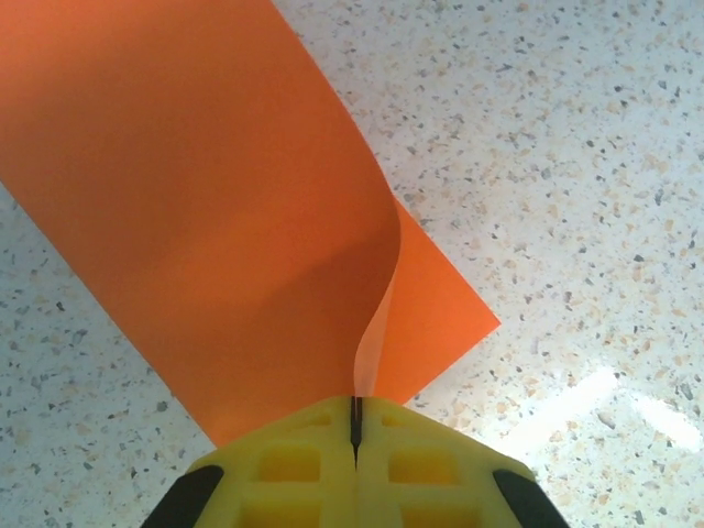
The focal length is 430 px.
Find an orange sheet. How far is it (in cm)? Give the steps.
Pixel: (182, 151)
Endpoints: (86, 284), (341, 104)
Span in pixels = √((341 - 86)² + (284 - 104)²) = 312 px
Actual span ≈ 10.3 cm
Distance from the camera = focal length · actual span / span in pixels = 430 · 10.3 / 312 = 14.2 cm
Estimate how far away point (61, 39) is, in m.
0.146
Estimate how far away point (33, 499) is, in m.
0.138
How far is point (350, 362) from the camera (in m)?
0.135
